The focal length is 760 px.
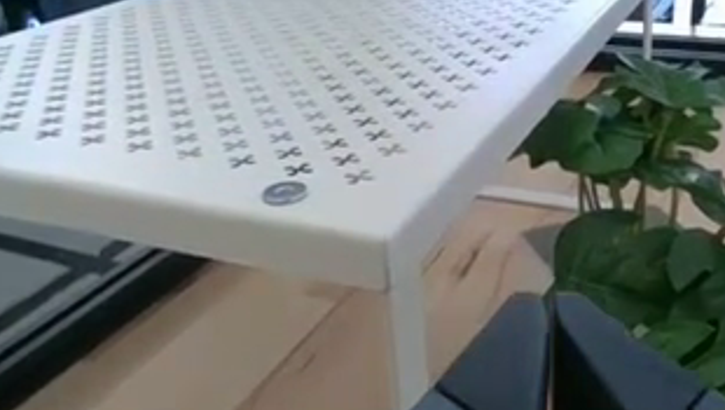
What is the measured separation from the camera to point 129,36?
1.073 feet

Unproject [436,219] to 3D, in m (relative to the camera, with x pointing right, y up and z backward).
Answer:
(0.017, -0.003, -0.166)

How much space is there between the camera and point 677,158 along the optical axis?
283 mm

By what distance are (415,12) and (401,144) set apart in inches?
5.89

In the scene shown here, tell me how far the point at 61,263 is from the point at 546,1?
96.65 inches

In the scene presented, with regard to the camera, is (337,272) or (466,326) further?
(466,326)

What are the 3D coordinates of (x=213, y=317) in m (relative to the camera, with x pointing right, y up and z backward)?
(-0.078, -0.061, -0.429)

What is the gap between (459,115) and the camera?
0.677ft

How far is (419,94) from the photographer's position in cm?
22.5

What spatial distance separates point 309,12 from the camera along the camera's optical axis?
0.341 meters

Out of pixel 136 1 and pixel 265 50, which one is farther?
pixel 136 1

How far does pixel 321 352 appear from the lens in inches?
15.24

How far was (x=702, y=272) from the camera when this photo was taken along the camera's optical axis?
0.755 feet

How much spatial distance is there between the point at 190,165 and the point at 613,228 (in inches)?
5.39

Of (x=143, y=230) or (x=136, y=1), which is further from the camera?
(x=136, y=1)

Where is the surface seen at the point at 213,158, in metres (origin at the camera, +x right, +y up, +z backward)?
(-0.036, 0.012, -0.196)

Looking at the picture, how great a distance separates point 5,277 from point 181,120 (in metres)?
2.514

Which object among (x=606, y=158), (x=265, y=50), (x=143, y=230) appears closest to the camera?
(x=143, y=230)

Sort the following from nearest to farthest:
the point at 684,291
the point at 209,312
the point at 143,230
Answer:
the point at 143,230 → the point at 684,291 → the point at 209,312

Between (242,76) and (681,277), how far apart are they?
0.514ft

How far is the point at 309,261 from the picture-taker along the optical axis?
0.160 metres

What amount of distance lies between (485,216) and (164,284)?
0.201 meters

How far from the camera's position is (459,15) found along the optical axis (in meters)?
0.313
